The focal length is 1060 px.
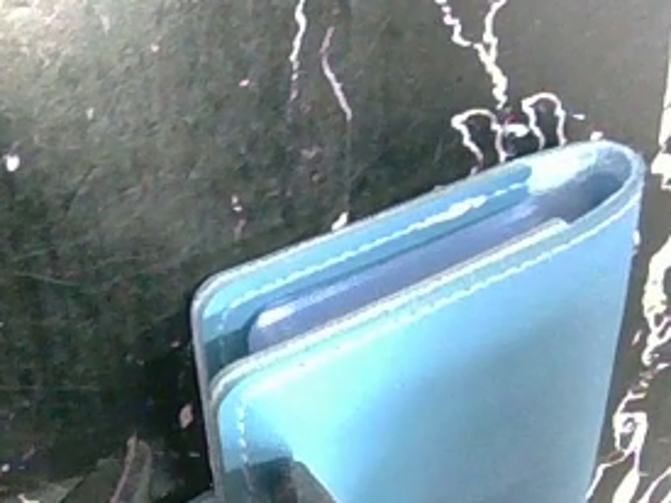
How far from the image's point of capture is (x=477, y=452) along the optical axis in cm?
16.7

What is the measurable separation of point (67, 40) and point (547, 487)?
11.6 centimetres

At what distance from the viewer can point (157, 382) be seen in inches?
5.87

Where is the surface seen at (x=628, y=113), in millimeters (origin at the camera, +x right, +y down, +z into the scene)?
(46, -22, 178)

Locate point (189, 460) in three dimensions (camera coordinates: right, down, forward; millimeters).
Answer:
(-23, 32, 160)

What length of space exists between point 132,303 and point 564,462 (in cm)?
8.5

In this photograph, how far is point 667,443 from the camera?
0.814 ft

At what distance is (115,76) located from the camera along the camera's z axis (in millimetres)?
122

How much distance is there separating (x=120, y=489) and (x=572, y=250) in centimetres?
7.1

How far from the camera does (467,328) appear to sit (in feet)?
0.48

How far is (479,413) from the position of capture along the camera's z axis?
0.529 ft

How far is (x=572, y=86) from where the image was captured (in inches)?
6.58

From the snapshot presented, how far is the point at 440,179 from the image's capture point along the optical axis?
16.1cm

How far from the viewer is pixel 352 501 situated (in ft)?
0.52

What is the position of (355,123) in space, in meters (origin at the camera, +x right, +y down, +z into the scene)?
(0.002, -0.017, 0.146)
